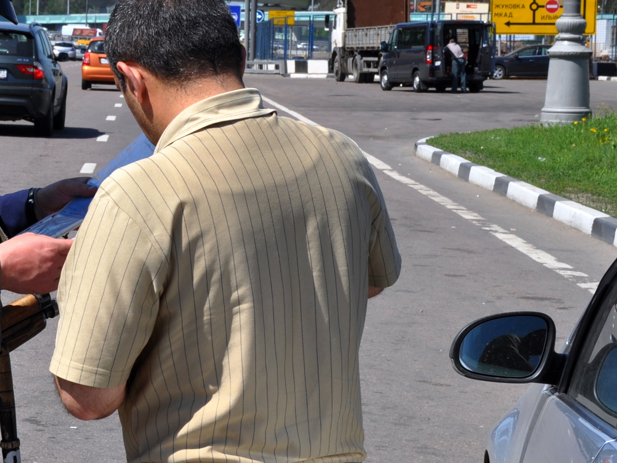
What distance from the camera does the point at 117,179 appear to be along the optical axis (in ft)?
6.22

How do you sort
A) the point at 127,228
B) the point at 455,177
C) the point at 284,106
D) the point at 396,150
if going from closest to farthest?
the point at 127,228 < the point at 455,177 < the point at 396,150 < the point at 284,106

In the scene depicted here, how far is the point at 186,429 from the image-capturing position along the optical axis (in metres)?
1.94

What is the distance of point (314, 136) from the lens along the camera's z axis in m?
2.11

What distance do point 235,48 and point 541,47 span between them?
56129 mm

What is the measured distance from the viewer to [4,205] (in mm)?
2779

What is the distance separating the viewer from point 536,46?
56995mm

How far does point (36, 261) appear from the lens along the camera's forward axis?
214 centimetres

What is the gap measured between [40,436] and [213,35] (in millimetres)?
3392

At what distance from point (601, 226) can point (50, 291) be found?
9247mm

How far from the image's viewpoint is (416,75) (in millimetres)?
39261

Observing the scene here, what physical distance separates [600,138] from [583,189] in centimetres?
391

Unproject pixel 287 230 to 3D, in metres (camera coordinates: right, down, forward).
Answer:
(-0.03, 0.00, 1.98)

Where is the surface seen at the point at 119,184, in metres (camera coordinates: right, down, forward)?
(-0.29, -0.07, 1.89)

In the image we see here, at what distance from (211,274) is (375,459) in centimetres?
324

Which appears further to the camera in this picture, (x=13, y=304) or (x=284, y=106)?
(x=284, y=106)

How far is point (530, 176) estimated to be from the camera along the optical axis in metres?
14.6

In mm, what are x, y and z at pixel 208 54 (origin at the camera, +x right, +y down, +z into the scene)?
(-160, -284, 2012)

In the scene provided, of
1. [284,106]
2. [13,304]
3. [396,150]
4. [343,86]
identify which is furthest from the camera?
[343,86]

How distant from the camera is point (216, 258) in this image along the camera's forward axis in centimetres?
191

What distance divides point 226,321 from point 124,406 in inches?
9.6

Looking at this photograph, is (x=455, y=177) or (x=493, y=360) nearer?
(x=493, y=360)

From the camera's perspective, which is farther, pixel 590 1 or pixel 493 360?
pixel 590 1
